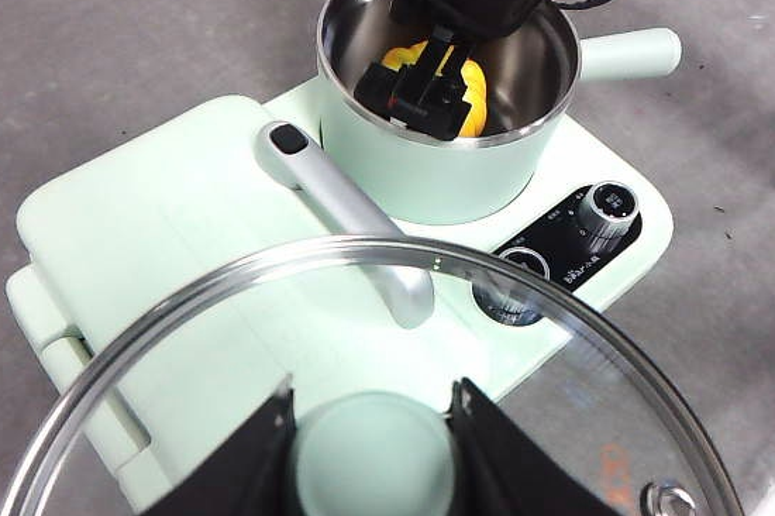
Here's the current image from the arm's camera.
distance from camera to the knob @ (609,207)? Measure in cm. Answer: 40.9 centimetres.
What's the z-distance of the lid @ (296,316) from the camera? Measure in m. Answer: 0.342 metres.
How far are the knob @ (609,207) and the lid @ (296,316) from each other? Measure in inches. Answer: 8.4 inches.
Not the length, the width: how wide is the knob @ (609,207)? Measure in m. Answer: 0.033 metres.
